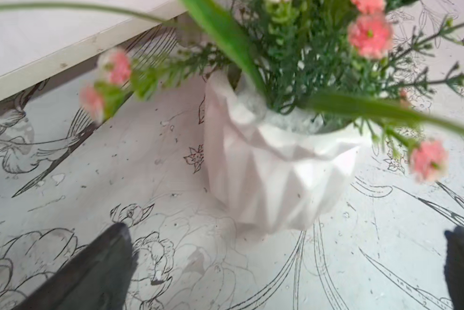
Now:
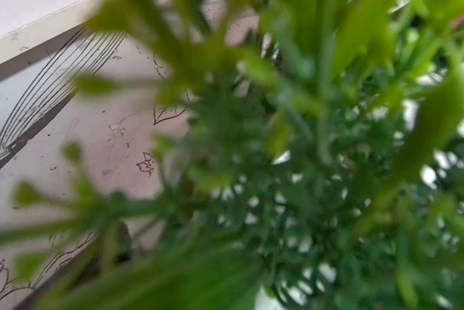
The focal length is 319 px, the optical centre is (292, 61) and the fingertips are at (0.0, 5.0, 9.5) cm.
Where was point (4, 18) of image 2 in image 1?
[87, 24]
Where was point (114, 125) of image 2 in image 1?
[164, 122]
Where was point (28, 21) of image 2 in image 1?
[105, 28]
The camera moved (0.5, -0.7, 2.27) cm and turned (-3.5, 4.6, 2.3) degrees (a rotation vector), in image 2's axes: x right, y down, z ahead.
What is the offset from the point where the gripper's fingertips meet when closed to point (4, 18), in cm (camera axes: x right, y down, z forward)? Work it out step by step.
In image 1: (87, 24)
Lens distortion: small
Corrected for the turn = (87, 24) rotated by (3.5, -4.6, -2.3) degrees = (45, 11)
Parallax in x = 45 - 4 = 41 px
Pixels from centre = 45 - 292 = -247 px
Depth = (focal length * move right - pixels from centre * move ahead) / parallax = (319 * 0.5 - (-247) * 2.27) / 41 = (159.5 - (-560.69)) / 41 = 720.19 / 41 = 17.6 cm
Right of the camera ~ -15.9 cm
Down from the camera ~ -2.2 cm
Offset = (right, down, depth) - fingertips = (-15.9, -2.2, 17.6) - (0.0, 5.0, 9.5) = (-15.9, -7.2, 8.1) cm
Between the fingers? no
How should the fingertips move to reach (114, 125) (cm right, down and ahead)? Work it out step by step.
In image 1: (164, 122)
Lens distortion: small
Corrected for the turn = (164, 122) rotated by (3.5, -4.6, -2.3) degrees = (137, 110)
Parallax in x = 137 - 114 = 23 px
Pixels from centre = 137 - 292 = -155 px
Depth = (focal length * move right - pixels from centre * move ahead) / parallax = (319 * 0.5 - (-155) * 2.27) / 23 = (159.5 - (-351.85)) / 23 = 511.35 / 23 = 22.2 cm
Right of the camera ~ -12.3 cm
Down from the camera ~ 4.2 cm
Offset = (right, down, depth) - fingertips = (-12.3, 4.2, 22.2) - (0.0, 5.0, 9.5) = (-12.3, -0.8, 12.7) cm
Between the fingers? no
